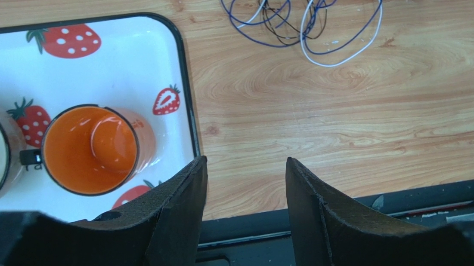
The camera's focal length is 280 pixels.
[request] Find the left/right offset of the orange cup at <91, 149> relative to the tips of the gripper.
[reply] 0.188 m to the left
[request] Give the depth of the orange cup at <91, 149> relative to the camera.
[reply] 0.333 m
